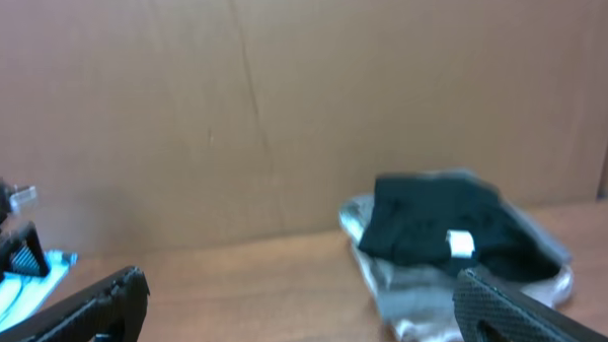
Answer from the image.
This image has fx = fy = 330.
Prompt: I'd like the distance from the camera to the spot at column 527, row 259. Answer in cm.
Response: 42.8 cm or so.

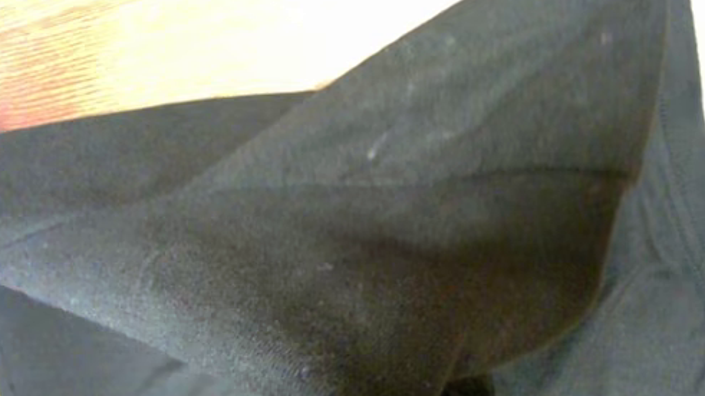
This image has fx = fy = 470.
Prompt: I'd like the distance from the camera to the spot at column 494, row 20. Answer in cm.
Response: 24.1 cm or so.

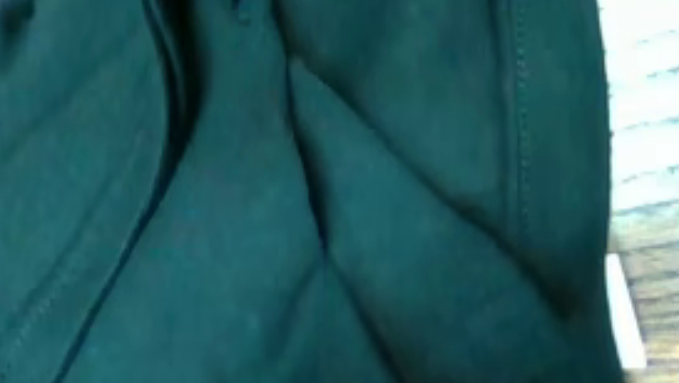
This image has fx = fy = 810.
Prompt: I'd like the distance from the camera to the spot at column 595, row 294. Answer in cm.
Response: 18.0 cm or so.

